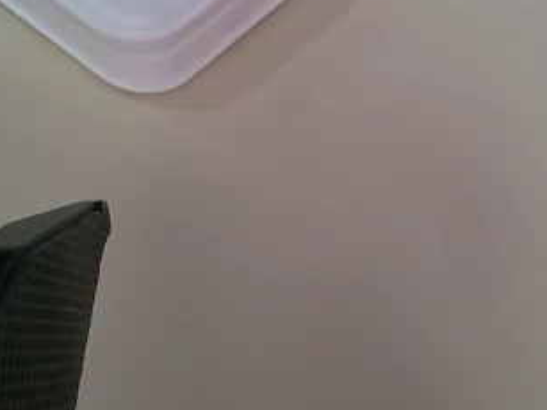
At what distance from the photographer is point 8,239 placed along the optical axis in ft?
0.260

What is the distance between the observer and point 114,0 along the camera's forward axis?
0.159 meters

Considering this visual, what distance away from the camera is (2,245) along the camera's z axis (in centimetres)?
7.7

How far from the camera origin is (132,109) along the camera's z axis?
0.604 feet

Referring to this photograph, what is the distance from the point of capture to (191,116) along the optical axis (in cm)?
18.4

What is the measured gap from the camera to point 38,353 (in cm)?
7.6
